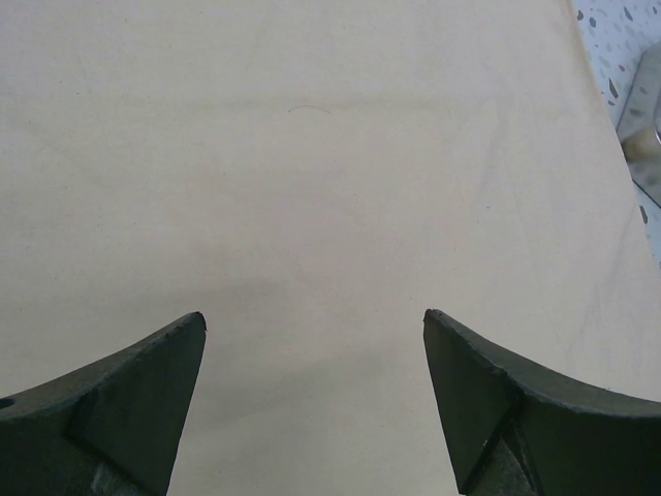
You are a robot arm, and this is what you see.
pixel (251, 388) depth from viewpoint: 22.4 cm
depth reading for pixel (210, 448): 20.9 cm
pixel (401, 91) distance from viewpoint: 32.6 cm
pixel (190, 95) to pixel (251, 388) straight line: 18.4 cm
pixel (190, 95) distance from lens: 25.5 cm
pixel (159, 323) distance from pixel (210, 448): 7.1 cm
